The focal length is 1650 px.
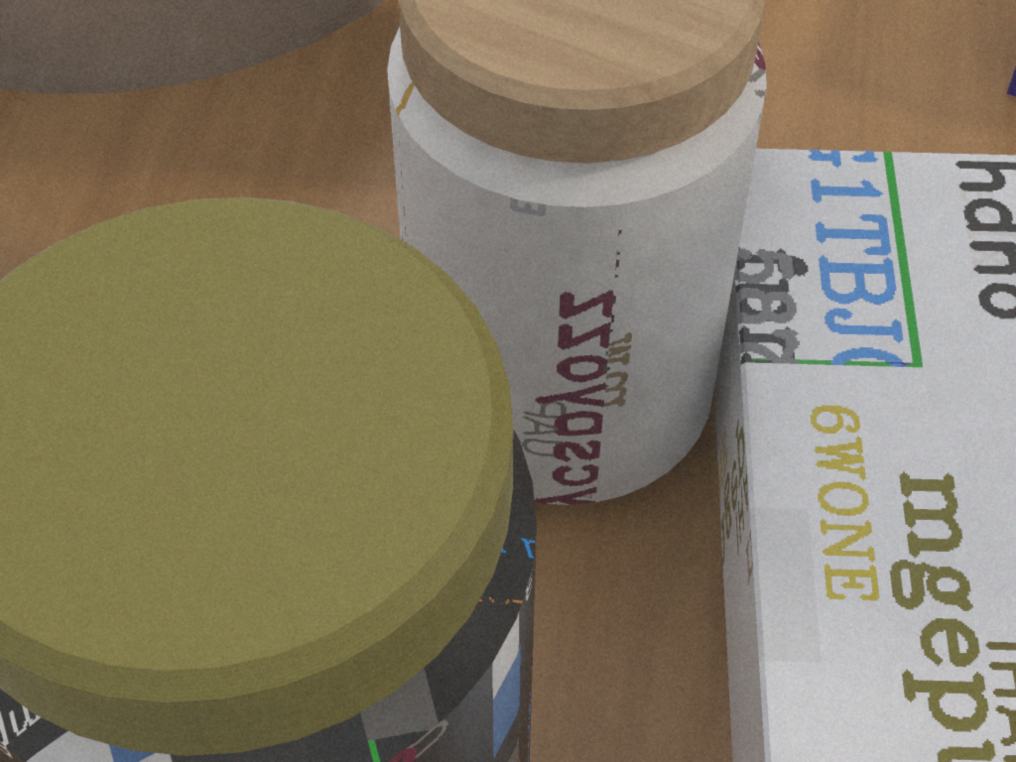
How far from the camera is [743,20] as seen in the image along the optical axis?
0.247 m

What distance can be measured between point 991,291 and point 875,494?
53mm

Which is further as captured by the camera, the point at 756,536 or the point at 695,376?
the point at 695,376

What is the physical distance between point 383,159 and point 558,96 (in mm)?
149

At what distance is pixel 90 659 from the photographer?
14.0cm

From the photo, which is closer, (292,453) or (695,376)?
(292,453)

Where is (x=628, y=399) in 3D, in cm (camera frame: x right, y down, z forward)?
(2.2, 0.3, 29.5)

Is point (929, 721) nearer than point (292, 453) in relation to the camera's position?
No

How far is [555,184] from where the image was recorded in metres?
0.251

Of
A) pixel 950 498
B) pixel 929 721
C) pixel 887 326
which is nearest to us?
pixel 929 721

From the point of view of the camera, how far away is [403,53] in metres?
0.259

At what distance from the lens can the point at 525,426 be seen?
30.1cm

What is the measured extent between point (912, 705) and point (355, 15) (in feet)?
0.759

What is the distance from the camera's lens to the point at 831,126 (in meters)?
0.390

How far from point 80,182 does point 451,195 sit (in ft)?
0.489

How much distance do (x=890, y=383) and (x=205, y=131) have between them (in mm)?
178

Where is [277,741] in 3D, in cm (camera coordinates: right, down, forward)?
(-2.1, 3.3, 14.9)

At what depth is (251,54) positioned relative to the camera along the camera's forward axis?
0.398 m

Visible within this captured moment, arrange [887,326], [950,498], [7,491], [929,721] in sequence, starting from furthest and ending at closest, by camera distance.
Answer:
[887,326] → [950,498] → [929,721] → [7,491]

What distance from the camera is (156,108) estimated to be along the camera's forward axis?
15.47 inches

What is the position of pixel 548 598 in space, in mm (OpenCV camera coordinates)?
(8, 42, 314)

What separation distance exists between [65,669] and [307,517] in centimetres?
2.4

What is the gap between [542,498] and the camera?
0.319 metres
